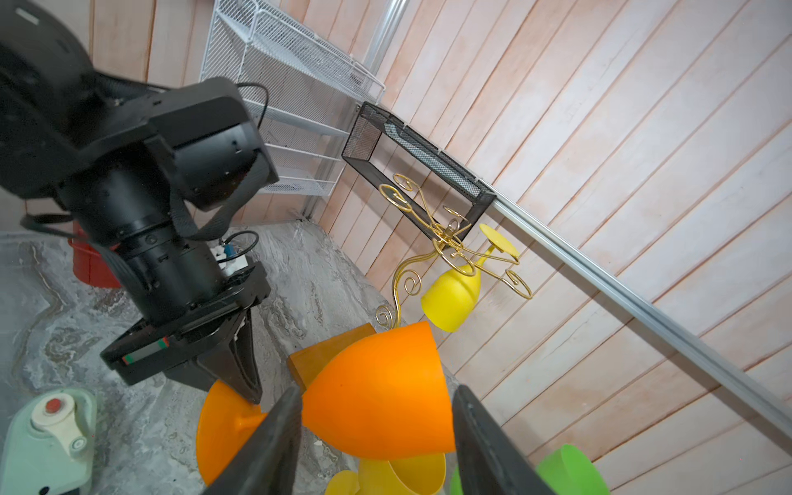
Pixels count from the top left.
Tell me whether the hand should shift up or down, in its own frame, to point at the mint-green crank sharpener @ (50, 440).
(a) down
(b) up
a
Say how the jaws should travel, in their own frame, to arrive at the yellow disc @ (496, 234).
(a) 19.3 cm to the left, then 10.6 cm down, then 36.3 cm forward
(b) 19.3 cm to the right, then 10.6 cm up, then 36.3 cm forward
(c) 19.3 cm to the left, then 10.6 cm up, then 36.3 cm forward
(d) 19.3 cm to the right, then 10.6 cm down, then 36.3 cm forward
d
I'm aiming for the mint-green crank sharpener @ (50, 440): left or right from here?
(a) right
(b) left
b
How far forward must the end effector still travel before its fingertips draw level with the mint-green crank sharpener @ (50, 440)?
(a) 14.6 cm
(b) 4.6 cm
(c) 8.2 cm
c
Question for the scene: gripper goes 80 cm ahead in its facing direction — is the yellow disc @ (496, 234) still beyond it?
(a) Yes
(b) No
b
